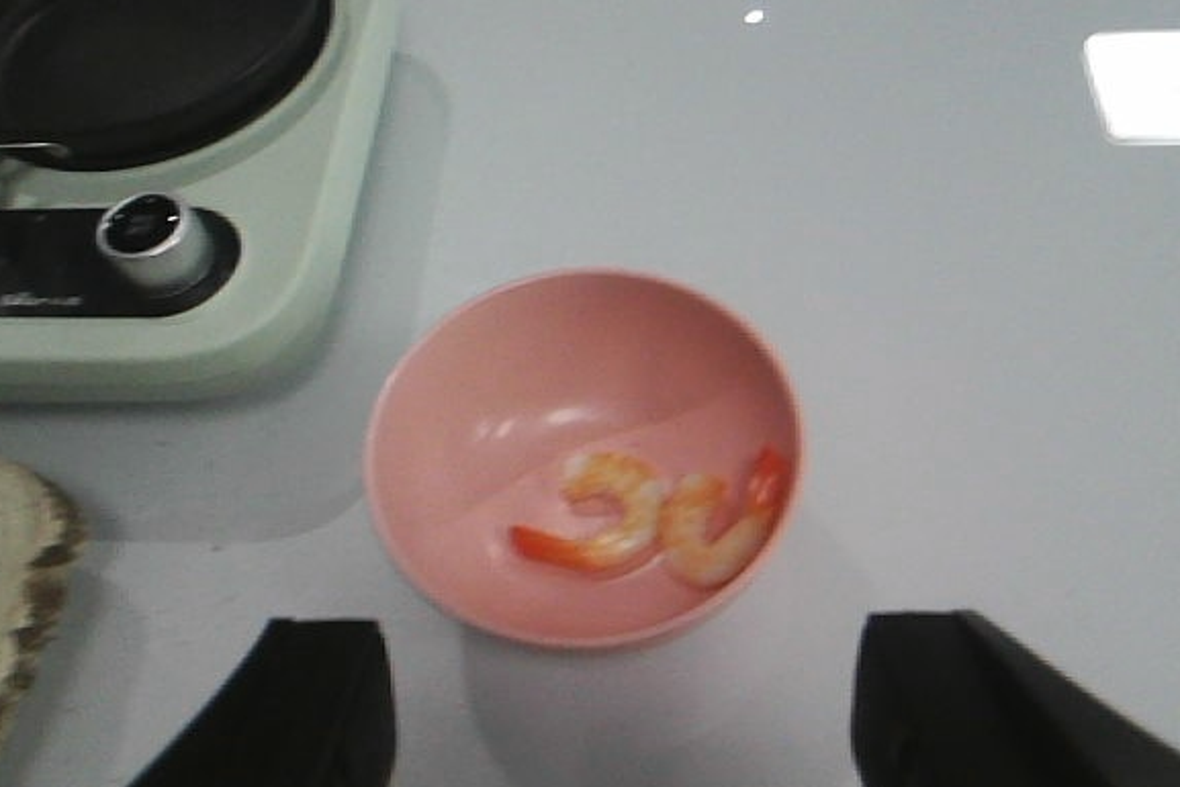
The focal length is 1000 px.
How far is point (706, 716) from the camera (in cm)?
31.6
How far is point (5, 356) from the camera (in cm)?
34.4
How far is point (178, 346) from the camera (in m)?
0.34
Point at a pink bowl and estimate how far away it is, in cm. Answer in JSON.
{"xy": [563, 364], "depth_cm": 35.4}
